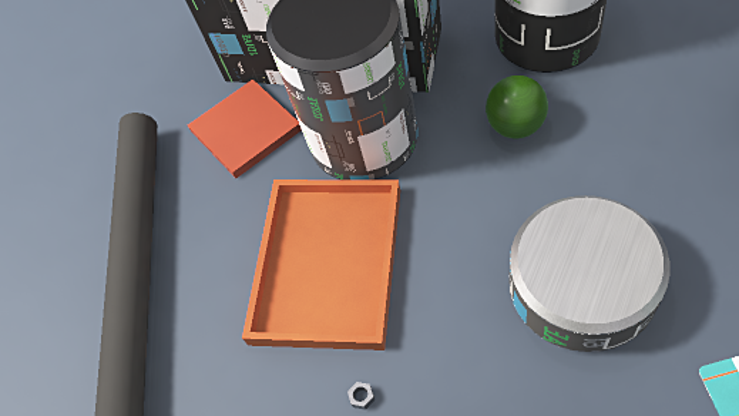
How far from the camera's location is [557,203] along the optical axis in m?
0.39

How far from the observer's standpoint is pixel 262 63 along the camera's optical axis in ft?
1.64

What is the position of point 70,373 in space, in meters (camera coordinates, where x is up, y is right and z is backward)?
(-0.100, -0.178, -0.419)

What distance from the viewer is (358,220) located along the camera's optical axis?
1.446 feet

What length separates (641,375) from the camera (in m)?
0.36

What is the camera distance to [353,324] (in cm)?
40.3

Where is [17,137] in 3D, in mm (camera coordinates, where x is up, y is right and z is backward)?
(50, -257, -530)

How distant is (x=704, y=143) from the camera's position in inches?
17.07

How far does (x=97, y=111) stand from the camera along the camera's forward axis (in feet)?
1.74

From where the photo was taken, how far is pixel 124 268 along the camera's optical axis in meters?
0.42

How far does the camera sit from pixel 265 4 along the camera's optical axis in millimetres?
452
